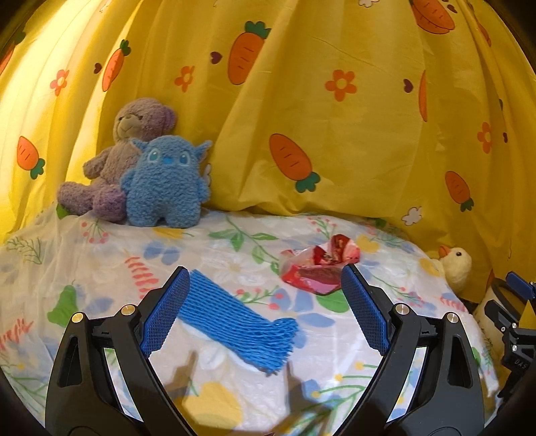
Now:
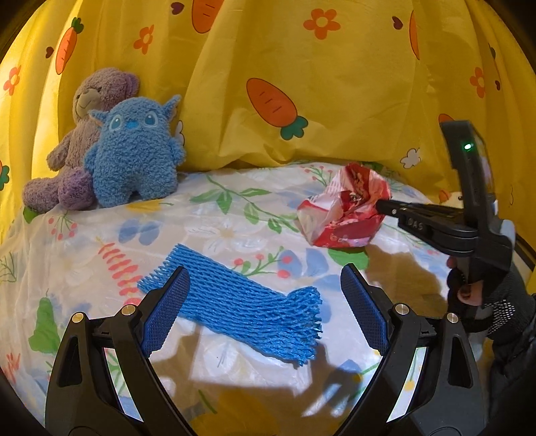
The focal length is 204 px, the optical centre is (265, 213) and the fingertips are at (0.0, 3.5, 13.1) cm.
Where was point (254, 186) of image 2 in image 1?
[264, 231]
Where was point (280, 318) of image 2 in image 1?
[262, 337]
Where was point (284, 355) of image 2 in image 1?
[259, 363]
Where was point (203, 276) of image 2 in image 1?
[210, 297]
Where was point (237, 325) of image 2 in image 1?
[228, 336]
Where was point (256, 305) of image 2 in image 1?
[247, 324]
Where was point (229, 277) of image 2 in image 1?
[230, 301]
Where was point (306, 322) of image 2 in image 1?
[280, 342]
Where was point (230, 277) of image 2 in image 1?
[231, 301]
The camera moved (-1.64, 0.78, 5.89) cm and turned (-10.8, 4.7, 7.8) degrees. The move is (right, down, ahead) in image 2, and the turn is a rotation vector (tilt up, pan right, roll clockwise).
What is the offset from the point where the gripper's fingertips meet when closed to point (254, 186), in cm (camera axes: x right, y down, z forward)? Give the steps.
In image 1: (264, 231)
Lens distortion: small
Corrected for the turn = (264, 231) rotated by (10.8, -4.7, -7.8) degrees = (247, 194)
Parallax in y = 194 − 186 = 8 px, too small to triangulate
Estimated depth ≈ 36.1 cm
Right of the camera = (x − centre x) × depth / focal length = (254 − 265) × 36.1 / 204 = -1.9 cm
Down from the camera = (y − centre y) × depth / focal length = (186 − 213) × 36.1 / 204 = -4.8 cm
From the fingertips = (right, down, depth) − fingertips = (-1.9, -4.8, 36.1) − (0.0, 3.5, 13.1) = (-1.9, -8.3, 23.0) cm
Would closing now pinch that exact spot? no
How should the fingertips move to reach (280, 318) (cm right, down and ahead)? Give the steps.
In image 1: (262, 337)
Lens distortion: too large to triangulate
Estimated depth ≈ 15.4 cm
Right of the camera ≈ 1.3 cm
Down from the camera ≈ 8.8 cm
From the fingertips = (right, down, depth) − fingertips = (1.3, 8.8, 15.4) − (0.0, 3.5, 13.1) = (1.3, 5.3, 2.3) cm
Would closing now pinch that exact spot? no
